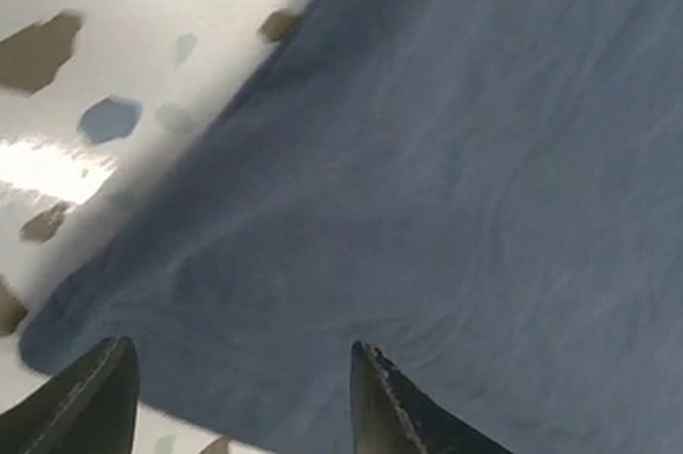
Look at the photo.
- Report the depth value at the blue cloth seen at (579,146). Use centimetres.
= 29.2
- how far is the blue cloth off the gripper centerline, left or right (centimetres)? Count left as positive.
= -11.7
